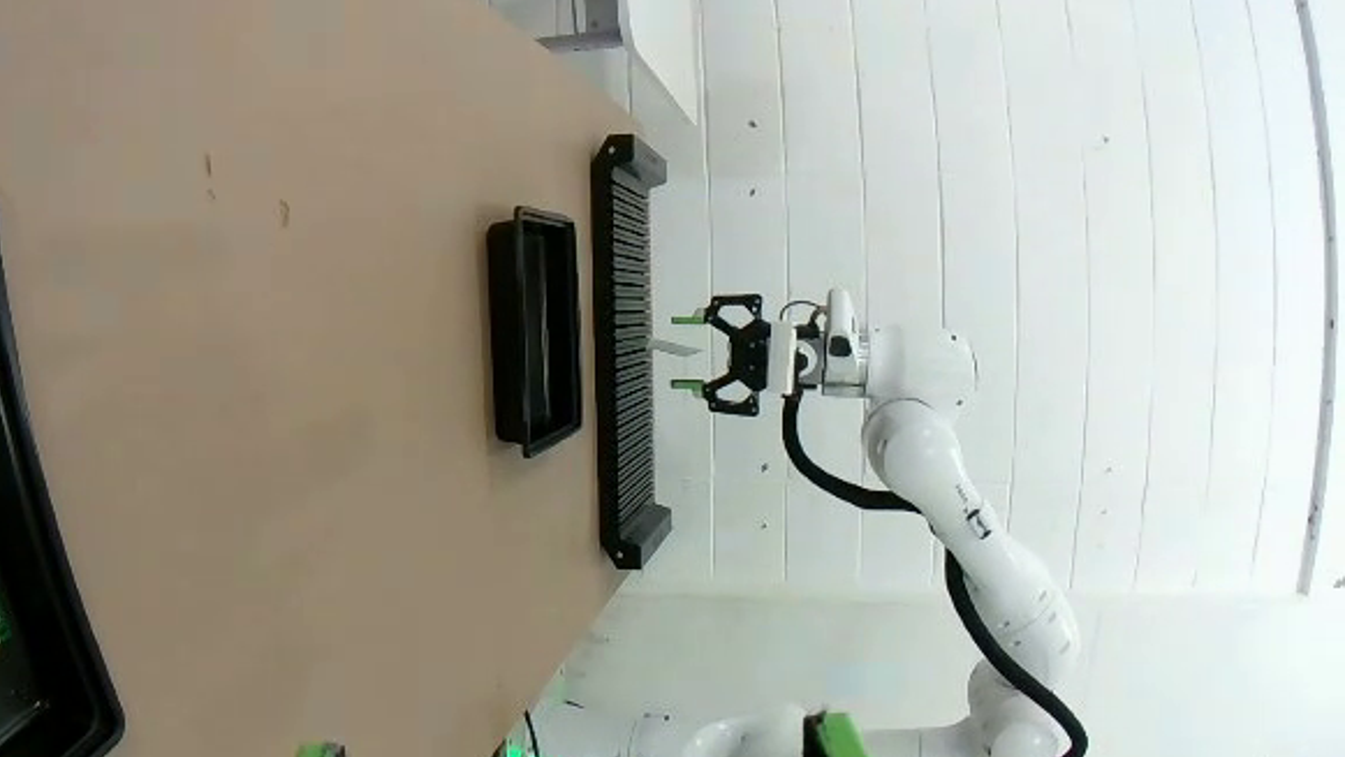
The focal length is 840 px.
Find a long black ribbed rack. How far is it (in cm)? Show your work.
Location: (628, 165)
Opposite edges: (628, 135), (633, 568)
Size in pixels = √((633 - 628)² + (568 - 135)²) = 433 px
Physical size ≈ 47.2 cm
Depth = focal length × physical size / size in pixels = 840 × 47.2 / 433 = 91.6 cm
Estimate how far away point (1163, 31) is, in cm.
156.4
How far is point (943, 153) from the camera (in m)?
1.822
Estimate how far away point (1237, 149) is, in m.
1.571
